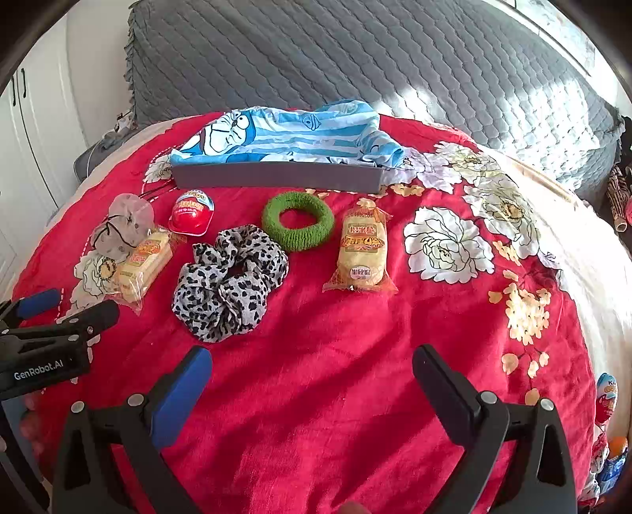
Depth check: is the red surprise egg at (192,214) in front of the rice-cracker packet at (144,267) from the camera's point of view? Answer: no
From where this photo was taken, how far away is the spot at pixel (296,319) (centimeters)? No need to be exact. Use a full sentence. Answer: From the lens, the spot at pixel (296,319) is about 18 cm away.
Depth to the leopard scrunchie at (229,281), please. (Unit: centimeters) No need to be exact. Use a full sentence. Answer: The picture puts the leopard scrunchie at (229,281) at a depth of 17 cm.
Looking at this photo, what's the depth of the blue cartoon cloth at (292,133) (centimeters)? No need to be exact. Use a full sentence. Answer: The depth of the blue cartoon cloth at (292,133) is 42 cm.
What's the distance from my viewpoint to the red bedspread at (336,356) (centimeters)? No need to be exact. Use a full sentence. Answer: From the lens, the red bedspread at (336,356) is about 16 cm away.
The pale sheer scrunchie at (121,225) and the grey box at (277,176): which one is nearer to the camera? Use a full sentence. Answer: When the pale sheer scrunchie at (121,225) and the grey box at (277,176) are compared by distance to the camera, the closer is the pale sheer scrunchie.
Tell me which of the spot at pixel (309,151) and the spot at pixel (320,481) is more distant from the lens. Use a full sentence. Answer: Of the pair the spot at pixel (309,151) and the spot at pixel (320,481), the one farther out is the spot at pixel (309,151).
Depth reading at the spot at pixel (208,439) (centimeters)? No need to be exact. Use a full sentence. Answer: The picture puts the spot at pixel (208,439) at a depth of 12 cm.
